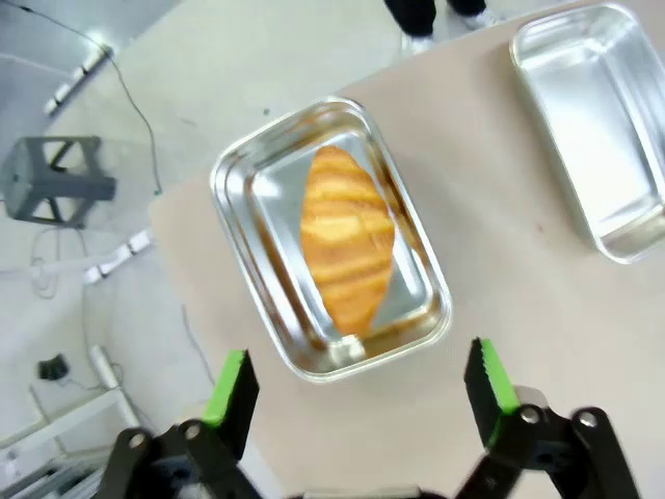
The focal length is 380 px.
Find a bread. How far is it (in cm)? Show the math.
Location: (345, 246)
Edges: (336, 328), (357, 162)
Size in pixels = sqrt((357 - 336)**2 + (328 - 162)**2) = 167 px
Physical size ~ 12.4 cm
Depth = focal length * physical size / size in pixels = 380 * 12.4 / 167 = 28.2 cm
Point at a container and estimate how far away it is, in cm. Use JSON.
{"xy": [242, 169], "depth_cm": 28.4}
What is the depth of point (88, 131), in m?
1.431
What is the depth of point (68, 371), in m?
1.553
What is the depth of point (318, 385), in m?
0.325
